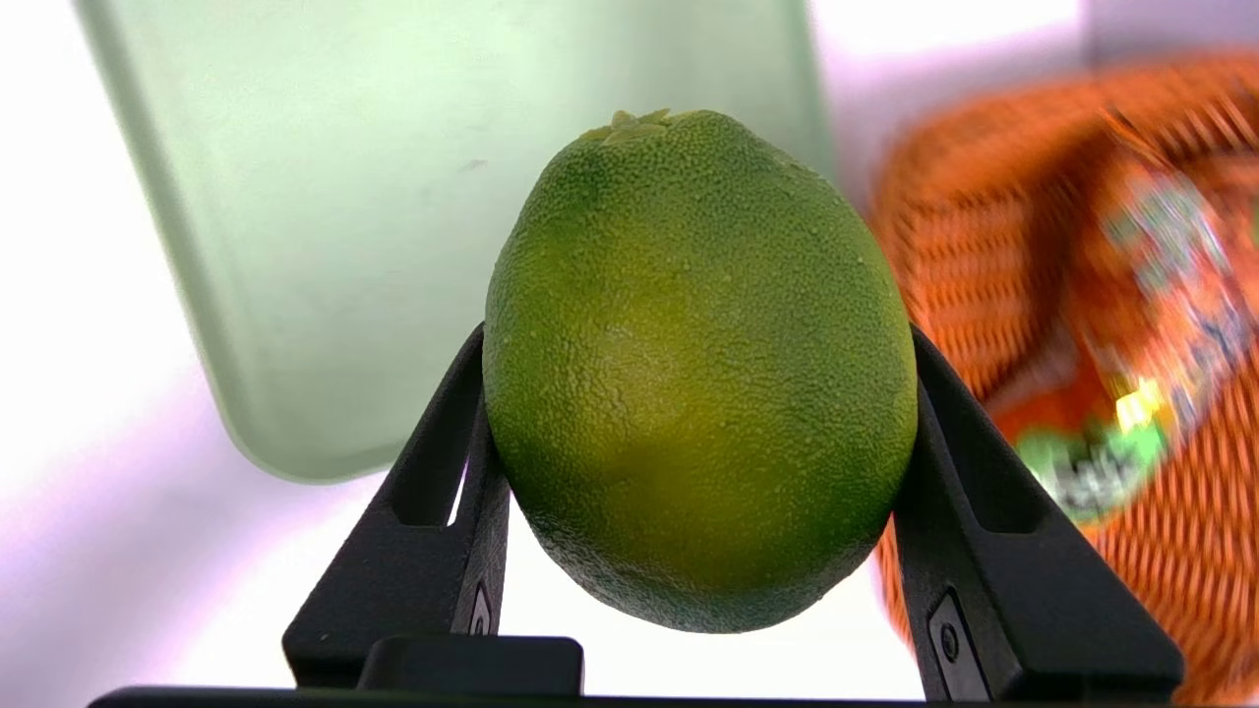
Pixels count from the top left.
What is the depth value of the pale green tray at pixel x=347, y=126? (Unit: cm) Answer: 24.6 cm
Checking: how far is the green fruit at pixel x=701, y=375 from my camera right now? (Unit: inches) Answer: 3.1 in
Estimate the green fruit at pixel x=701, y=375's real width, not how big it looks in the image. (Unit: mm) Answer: 63 mm
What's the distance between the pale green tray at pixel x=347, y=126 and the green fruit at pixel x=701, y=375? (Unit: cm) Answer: 22.4 cm
